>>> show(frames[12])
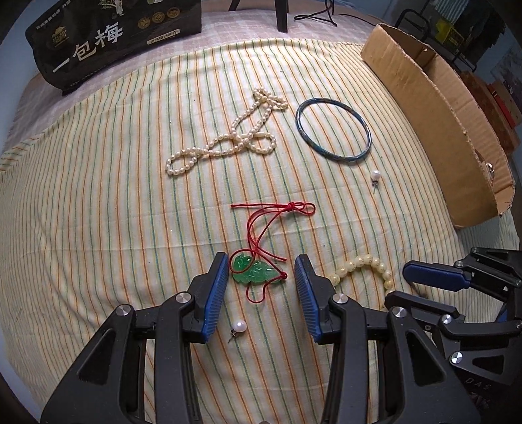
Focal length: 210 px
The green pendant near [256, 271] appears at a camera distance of one hundred twenty-two millimetres.
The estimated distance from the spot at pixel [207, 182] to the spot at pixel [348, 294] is one hundred twenty-two millimetres.
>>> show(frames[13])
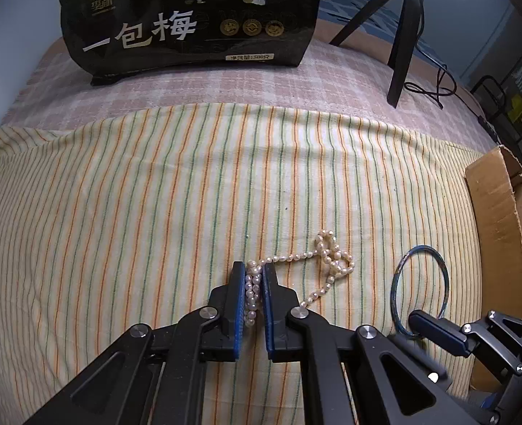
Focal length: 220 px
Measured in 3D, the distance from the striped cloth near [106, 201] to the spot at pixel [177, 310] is eighty-three millimetres.
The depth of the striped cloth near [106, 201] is one hundred twenty millimetres.
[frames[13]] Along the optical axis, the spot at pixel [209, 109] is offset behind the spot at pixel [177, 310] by forty-seven millimetres.
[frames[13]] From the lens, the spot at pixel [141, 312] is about one hundred three millimetres away.
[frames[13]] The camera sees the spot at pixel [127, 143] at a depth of one hundred thirty-six millimetres.
